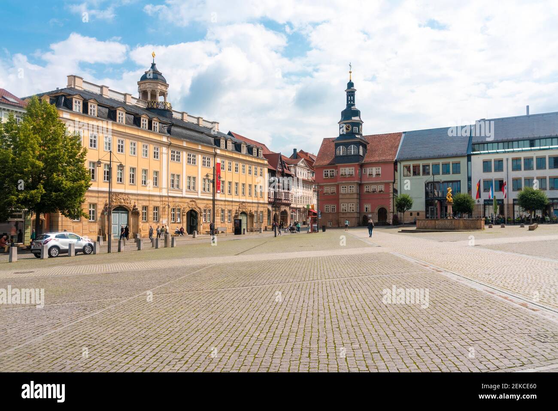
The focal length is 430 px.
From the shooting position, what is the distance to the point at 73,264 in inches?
782

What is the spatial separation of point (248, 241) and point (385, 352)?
109ft

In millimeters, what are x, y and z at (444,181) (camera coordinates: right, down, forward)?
(30582, -4352, 79750)

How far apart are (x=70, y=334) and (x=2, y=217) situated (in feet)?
92.2

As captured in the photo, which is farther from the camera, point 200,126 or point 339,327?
point 200,126

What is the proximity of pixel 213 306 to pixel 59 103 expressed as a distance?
121ft

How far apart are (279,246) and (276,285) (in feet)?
60.2

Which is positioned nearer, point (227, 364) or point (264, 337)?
point (227, 364)

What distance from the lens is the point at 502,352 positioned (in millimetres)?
5691

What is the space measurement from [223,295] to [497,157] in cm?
7781

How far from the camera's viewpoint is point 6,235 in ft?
107

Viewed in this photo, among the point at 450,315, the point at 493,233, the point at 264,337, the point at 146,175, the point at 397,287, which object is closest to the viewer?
the point at 264,337

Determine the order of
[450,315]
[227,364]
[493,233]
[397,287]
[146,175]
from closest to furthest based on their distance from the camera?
1. [227,364]
2. [450,315]
3. [397,287]
4. [493,233]
5. [146,175]

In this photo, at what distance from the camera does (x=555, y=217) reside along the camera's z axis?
69.8 meters

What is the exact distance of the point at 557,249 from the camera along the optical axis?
842 inches

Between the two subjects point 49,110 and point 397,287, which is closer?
point 397,287

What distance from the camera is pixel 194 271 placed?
1578 centimetres

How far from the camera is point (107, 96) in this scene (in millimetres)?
50125

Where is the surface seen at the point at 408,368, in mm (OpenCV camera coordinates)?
(1531, 1923, 5102)

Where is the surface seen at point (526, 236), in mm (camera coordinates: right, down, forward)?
(19573, 2444, 34219)

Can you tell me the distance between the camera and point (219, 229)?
2232 inches

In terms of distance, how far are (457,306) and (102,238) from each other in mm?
37990
